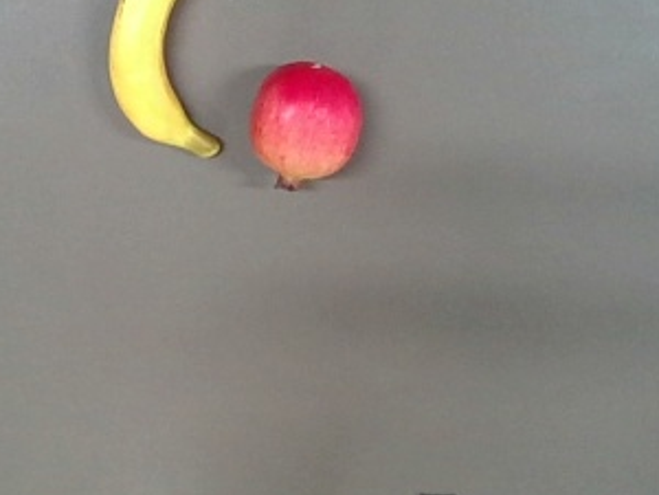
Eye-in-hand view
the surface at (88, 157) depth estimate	61 centimeters.
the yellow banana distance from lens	56 centimeters.
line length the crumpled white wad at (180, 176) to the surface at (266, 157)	Not in frame.
